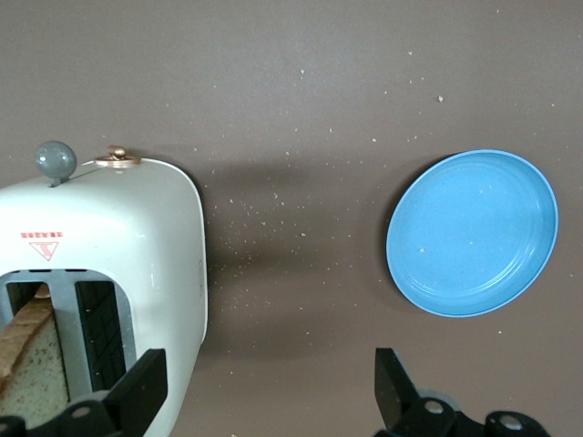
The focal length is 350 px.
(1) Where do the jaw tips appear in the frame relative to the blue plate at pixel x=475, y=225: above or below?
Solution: Below.
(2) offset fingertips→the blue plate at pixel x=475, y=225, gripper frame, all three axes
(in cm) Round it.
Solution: 22cm right; 4cm up; 25cm forward.
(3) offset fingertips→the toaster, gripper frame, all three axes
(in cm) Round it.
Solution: 11cm left; 5cm up; 6cm forward.
